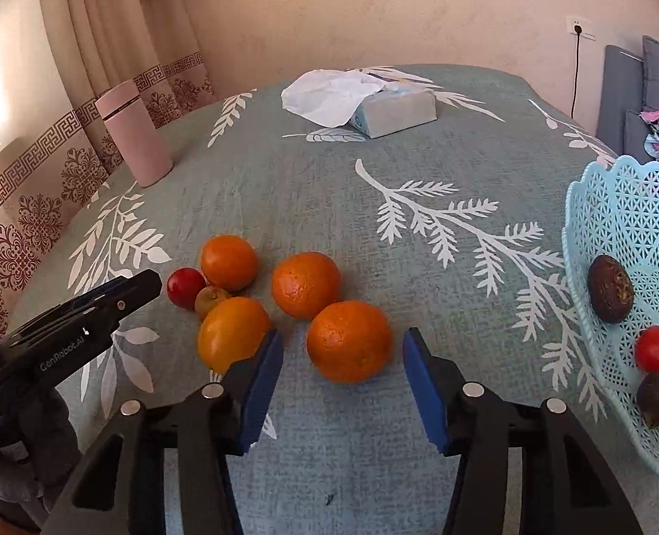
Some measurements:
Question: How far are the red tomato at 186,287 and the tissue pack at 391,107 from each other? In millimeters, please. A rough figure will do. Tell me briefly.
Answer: Around 254 mm, point to point.

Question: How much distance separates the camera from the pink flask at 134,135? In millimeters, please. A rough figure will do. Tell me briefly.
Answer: It's 303 mm away.

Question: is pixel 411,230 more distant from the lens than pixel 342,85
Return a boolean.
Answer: False

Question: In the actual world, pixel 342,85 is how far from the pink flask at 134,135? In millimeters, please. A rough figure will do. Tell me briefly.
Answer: About 287 mm.

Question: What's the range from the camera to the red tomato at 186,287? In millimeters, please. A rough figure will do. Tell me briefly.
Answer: About 178 mm from the camera.

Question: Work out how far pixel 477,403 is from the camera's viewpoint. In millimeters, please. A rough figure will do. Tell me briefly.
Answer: 67 mm.

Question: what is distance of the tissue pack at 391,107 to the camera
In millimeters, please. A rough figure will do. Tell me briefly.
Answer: It's 263 mm away.

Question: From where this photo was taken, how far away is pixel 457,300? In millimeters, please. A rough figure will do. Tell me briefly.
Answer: I'd estimate 151 mm.

